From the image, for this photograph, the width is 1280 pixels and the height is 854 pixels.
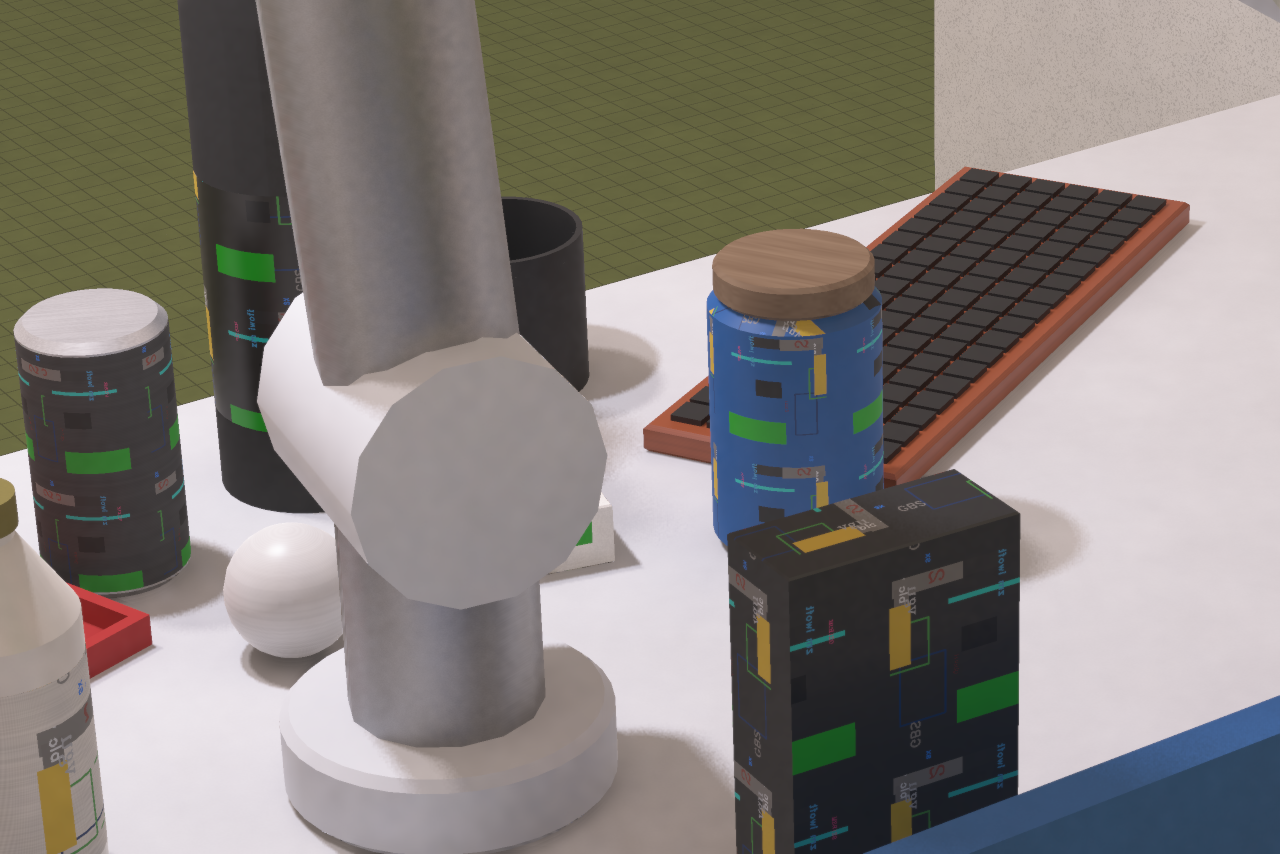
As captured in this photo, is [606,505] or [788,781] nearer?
[788,781]

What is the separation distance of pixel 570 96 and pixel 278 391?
3.38m

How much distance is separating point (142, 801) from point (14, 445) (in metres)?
2.48

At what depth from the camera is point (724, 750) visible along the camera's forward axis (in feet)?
4.95

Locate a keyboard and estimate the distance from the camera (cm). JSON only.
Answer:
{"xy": [975, 303], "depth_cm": 185.7}

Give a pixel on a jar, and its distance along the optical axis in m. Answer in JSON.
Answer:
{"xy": [793, 376], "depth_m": 1.601}

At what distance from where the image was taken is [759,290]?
62.68 inches

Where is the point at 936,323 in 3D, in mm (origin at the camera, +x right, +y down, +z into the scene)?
(144, -50, 1837)

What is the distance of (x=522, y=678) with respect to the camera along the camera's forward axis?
1.46m

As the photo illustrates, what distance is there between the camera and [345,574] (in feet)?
4.72

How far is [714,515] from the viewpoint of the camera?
1664mm

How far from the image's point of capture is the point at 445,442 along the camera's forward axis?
1374 mm

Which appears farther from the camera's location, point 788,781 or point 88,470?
point 88,470

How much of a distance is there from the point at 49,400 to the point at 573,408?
312mm

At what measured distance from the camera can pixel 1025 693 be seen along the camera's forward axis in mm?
1541

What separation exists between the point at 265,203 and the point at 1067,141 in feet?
4.25

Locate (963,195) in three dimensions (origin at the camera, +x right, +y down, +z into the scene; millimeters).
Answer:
(170, -122, 1988)

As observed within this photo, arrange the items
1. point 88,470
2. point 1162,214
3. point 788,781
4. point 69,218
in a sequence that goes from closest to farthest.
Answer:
1. point 788,781
2. point 88,470
3. point 1162,214
4. point 69,218

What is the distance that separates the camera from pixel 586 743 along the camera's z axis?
1.45 meters
